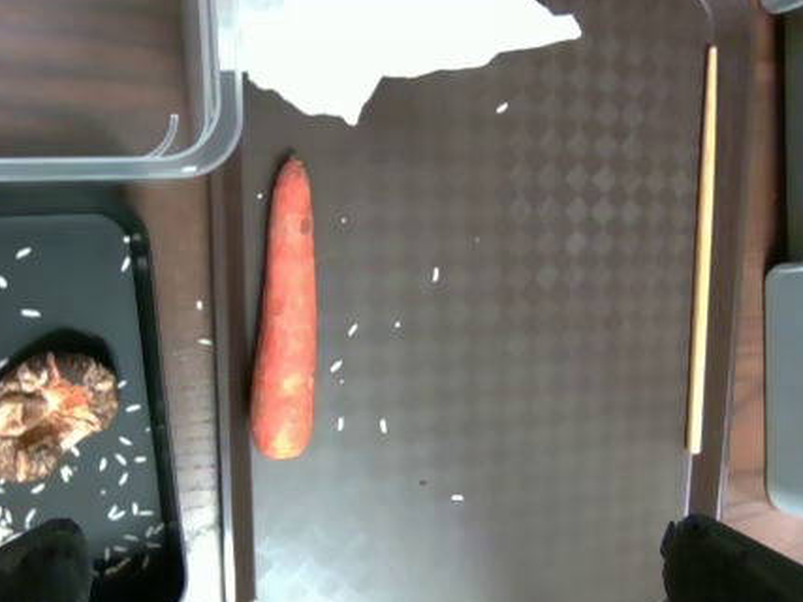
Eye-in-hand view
> Next: overall length of the carrot. Tell me briefly.
Looks like 138 millimetres.
> What would you say the width of the carrot is? Tell me briefly.
About 24 millimetres, judging by the image.
> Depth of the carrot from the viewer? Tell me briefly.
Roughly 276 millimetres.
